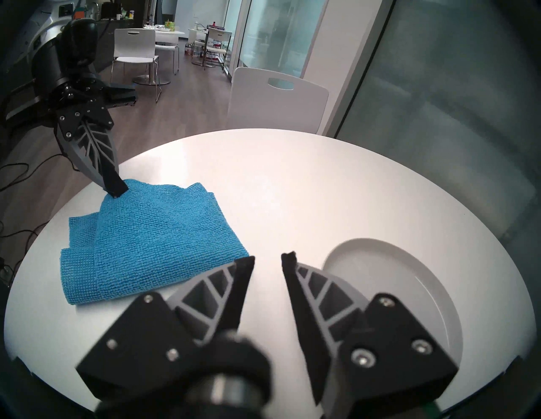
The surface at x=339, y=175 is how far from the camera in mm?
Depth: 404mm.
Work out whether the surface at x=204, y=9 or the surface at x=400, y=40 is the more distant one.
My answer is the surface at x=204, y=9.
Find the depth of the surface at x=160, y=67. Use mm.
I'd estimate 3442mm.
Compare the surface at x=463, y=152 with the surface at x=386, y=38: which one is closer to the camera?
The surface at x=463, y=152 is closer.
